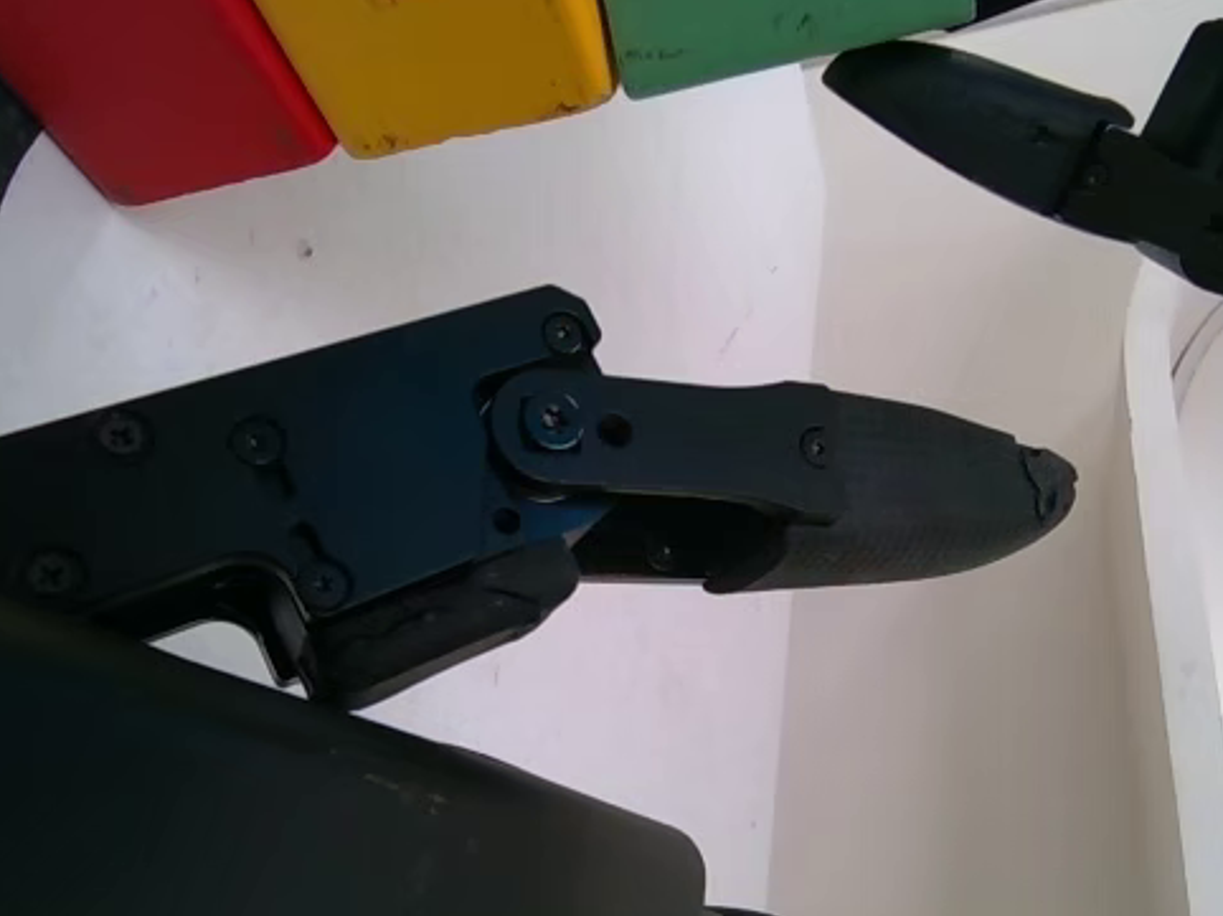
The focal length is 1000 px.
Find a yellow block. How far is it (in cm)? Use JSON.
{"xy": [412, 64], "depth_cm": 14.1}
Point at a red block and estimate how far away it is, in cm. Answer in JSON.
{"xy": [163, 85], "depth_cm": 14.9}
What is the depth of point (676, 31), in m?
0.141
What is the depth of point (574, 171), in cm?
37.5
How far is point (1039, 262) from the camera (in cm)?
102.0
